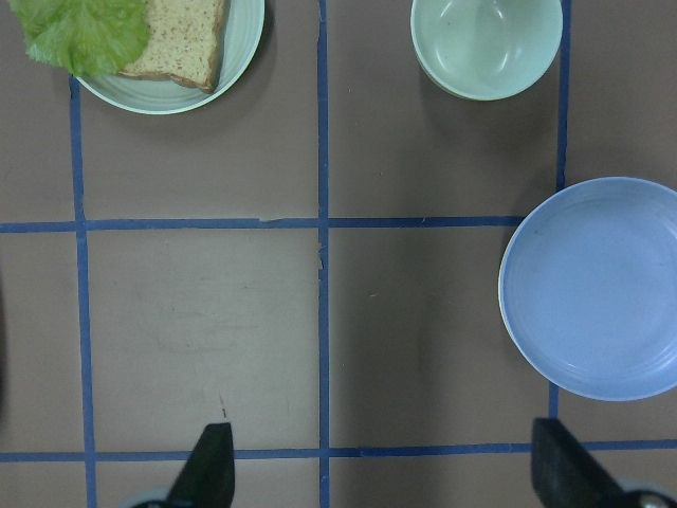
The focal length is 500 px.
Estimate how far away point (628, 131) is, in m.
0.497
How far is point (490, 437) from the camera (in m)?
0.528
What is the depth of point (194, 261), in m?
0.501
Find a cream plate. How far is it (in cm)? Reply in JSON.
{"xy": [140, 95], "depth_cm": 47.7}
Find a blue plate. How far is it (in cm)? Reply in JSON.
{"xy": [588, 274], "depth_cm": 50.1}
